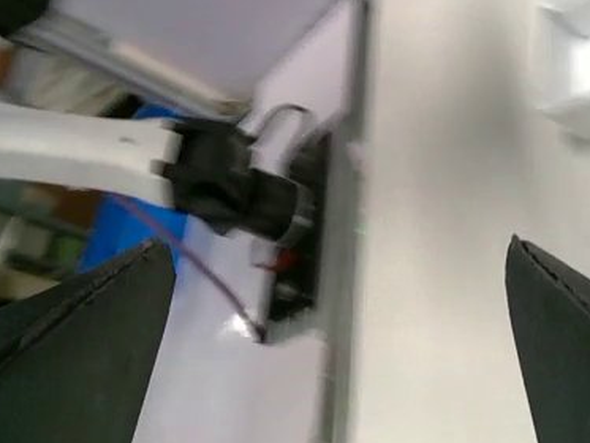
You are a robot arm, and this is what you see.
At what distance from the camera does pixel (x=125, y=347) appear? The camera is separated from pixel (x=125, y=347) by 124 millimeters.
Find the depth of pixel (x=345, y=339). Looking through the camera, pixel (x=345, y=339) is about 500 millimeters away.
Find the depth of pixel (x=483, y=214). Seen from the camera, pixel (x=483, y=214) lies at a depth of 408 millimeters.
Tell me the distance from the viewpoint to pixel (x=424, y=244). The distance between the lens and pixel (x=424, y=244) is 452 millimeters.
